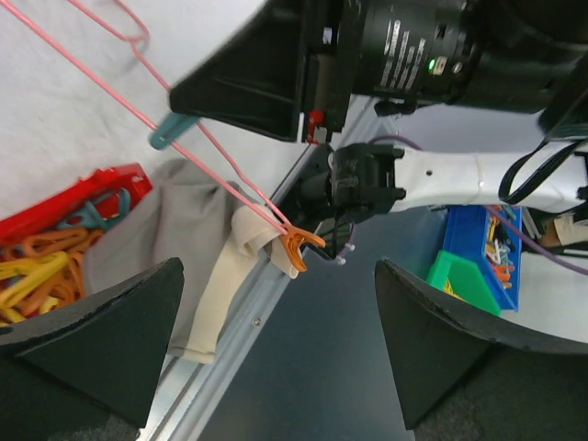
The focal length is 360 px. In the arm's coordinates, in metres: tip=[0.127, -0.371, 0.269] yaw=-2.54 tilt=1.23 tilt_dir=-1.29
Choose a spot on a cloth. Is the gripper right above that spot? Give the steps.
Cloth: pixel (188, 220)
Spot straight below the gripper: (109, 286)
Gap right in the picture ≈ 0.041 m
Gap up in the picture ≈ 0.058 m
Picture right, in the arm's axes = (cos(yaw), sin(yaw)) = (cos(-2.54), sin(-2.54)) = (-0.824, -0.566)
Picture up, in the arm's axes = (-sin(yaw), cos(yaw)) = (0.566, -0.824)
Move = gap right × picture right + gap up × picture up = 0.041 × (-0.824, -0.566) + 0.058 × (0.566, -0.824) = (-0.001, -0.071) m
Goal = tip + move = (0.127, -0.371) + (-0.001, -0.071) = (0.126, -0.442) m
Length of the move = √((-0.001)² + (-0.071)²) = 0.071 m
Lined up (within 0.02 m)? 0.071 ≥ 0.02, so no
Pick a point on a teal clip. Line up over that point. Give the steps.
Teal clip: pixel (176, 123)
Spot straight below the gripper: (109, 286)
Gap right in the picture ≈ -0.012 m, after correcting for the viewing angle (in raw pixels, the point is right of the landing spot)
Gap up in the picture ≈ 0.097 m
Picture right, in the arm's axes = (cos(yaw), sin(yaw)) = (cos(-2.54), sin(-2.54)) = (-0.824, -0.566)
Picture up, in the arm's axes = (-sin(yaw), cos(yaw)) = (0.566, -0.824)
Move = gap right × picture right + gap up × picture up = -0.012 × (-0.824, -0.566) + 0.097 × (0.566, -0.824) = (0.065, -0.073) m
Goal = tip + move = (0.127, -0.371) + (0.065, -0.073) = (0.192, -0.444) m
Length of the move = √(0.065² + (-0.073)²) = 0.098 m
Lined up before moving (within 0.02 m)? 0.098 ≥ 0.02, so no
